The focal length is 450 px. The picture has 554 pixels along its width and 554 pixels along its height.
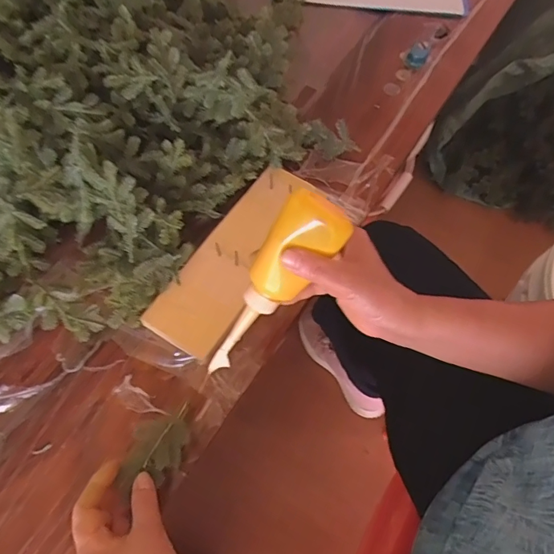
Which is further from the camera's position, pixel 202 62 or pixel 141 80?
pixel 202 62

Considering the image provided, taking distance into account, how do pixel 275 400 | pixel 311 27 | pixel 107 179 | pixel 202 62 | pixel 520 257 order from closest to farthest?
pixel 107 179, pixel 202 62, pixel 311 27, pixel 275 400, pixel 520 257

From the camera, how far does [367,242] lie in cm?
36.8

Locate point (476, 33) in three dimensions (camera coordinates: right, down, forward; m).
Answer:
(0.320, -0.391, 0.720)

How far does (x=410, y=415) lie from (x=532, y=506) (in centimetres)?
23.9

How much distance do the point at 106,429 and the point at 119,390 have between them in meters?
0.037

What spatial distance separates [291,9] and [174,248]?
0.428 meters

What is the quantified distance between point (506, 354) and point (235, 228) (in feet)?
0.964

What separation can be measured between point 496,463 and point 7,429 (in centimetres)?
42.9

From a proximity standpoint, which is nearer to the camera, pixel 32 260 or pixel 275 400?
pixel 32 260

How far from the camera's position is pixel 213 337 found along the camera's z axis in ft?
1.506

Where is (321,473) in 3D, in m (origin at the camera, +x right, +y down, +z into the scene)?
(0.079, 0.346, 0.791)

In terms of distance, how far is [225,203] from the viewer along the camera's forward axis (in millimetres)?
526

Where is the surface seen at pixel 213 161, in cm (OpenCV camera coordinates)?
(-7.6, -14.0, 54.0)

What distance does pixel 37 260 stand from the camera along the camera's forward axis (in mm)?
480

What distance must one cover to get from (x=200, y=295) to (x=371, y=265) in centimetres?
19.3

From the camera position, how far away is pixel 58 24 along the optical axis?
495mm

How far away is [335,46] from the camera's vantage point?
69.8 centimetres

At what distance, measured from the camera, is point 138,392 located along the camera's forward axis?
1.450 feet

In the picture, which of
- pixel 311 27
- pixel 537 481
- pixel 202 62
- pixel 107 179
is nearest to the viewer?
pixel 537 481

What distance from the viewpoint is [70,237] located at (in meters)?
0.501

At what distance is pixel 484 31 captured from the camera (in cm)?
72.5

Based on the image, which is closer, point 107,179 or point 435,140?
point 107,179
